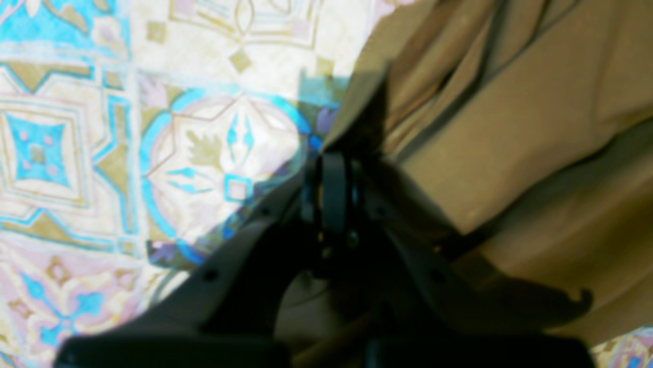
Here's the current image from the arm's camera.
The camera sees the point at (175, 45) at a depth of 11.1 centimetres.
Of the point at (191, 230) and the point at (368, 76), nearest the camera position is the point at (368, 76).
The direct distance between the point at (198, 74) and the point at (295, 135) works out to 4.6 centimetres.
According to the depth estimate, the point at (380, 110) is 10.9 centimetres from the camera.
